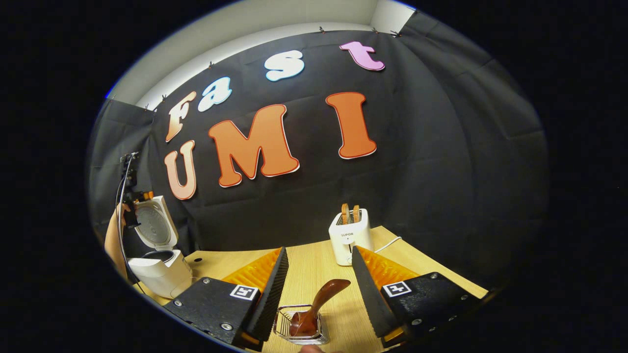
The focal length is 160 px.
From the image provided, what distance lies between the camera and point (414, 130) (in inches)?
21.51

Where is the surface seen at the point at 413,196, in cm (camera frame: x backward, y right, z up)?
(-57.5, 42.6, -8.1)

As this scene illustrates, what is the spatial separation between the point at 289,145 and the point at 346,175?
0.260m

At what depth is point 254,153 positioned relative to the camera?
0.580 meters

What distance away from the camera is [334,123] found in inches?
22.56

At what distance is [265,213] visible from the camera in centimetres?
63.5

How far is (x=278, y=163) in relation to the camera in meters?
0.586

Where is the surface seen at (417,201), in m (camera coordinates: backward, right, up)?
(-0.562, 0.441, -0.104)

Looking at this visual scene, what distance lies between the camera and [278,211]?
0.633 meters

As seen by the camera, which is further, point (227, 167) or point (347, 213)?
point (227, 167)

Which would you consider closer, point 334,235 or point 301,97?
point 334,235

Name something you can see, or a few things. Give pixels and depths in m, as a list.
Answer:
- wooden table [431, 267]: 0.283 m

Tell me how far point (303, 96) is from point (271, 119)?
0.569 feet

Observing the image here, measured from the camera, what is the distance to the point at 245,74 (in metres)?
0.554

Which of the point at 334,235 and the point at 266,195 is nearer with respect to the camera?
the point at 334,235

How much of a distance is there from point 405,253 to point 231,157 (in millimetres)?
786

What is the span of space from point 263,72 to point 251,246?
975mm

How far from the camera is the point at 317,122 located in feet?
1.879
